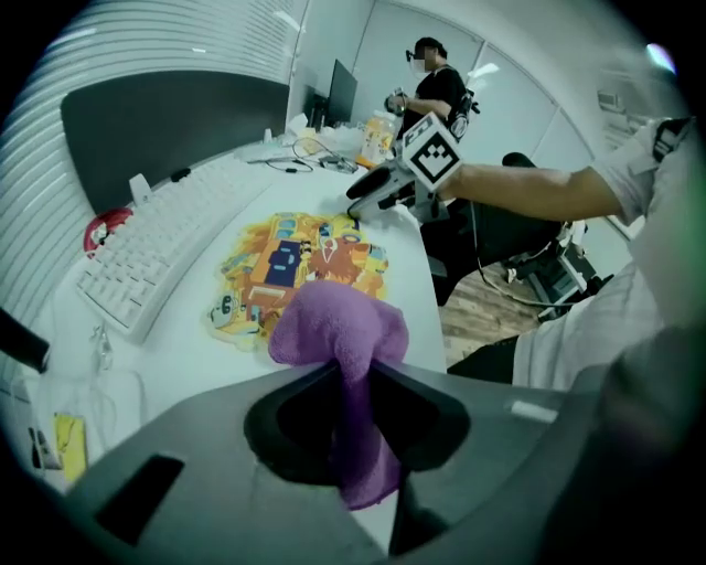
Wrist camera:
1. Is the cloth at [337, 331] at a shallower depth than the surface at [496, 274]? Format: JSON
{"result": true}
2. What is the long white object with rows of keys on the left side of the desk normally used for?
Typing on a computer
3. What's the distance from my viewpoint to the surface at [288, 255]? [millimetres] Format: JSON
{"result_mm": 195}
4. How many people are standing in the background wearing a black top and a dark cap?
One
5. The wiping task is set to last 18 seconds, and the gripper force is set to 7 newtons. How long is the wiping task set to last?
The wiping task is set to last 18 seconds.
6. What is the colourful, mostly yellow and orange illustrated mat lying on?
The illustrated mat is lying on the white desk.
7. the depth at the surface at [386, 323]? [millimetres] Format: JSON
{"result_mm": 123}
